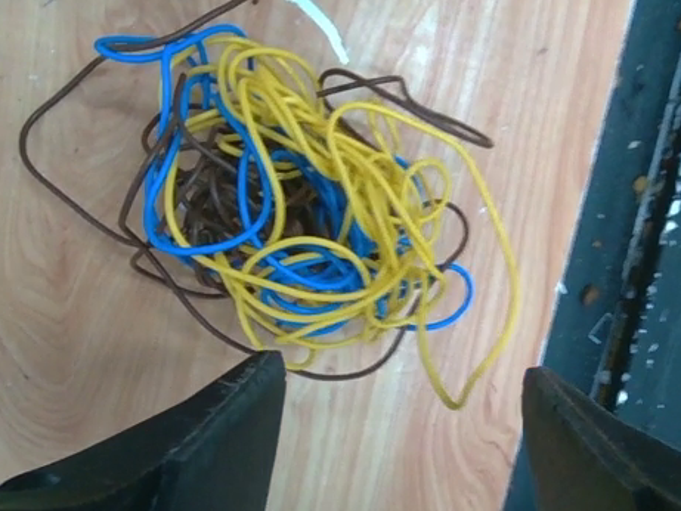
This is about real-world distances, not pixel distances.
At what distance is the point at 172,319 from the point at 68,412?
0.045 meters

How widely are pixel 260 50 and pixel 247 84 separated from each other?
0.014m

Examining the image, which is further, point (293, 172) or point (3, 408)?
point (3, 408)

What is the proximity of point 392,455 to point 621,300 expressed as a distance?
0.112m

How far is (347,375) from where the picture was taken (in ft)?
0.742

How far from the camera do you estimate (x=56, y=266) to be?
0.686 ft

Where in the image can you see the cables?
[285,213]

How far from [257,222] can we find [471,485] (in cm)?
14.2

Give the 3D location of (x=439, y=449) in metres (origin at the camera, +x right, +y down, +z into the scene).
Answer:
(0.038, 0.074, 0.238)

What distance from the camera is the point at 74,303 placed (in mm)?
211

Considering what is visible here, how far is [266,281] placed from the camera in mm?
178

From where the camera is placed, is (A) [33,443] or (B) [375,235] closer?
(B) [375,235]

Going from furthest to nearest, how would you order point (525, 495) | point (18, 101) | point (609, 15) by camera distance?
point (525, 495) → point (609, 15) → point (18, 101)

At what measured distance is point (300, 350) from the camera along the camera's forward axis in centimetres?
22.5

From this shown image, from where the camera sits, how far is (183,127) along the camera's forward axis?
17.6cm

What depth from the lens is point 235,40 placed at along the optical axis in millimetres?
181

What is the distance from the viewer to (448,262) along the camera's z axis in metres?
0.227

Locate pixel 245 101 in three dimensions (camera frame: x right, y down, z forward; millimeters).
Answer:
(-24, -40, 172)
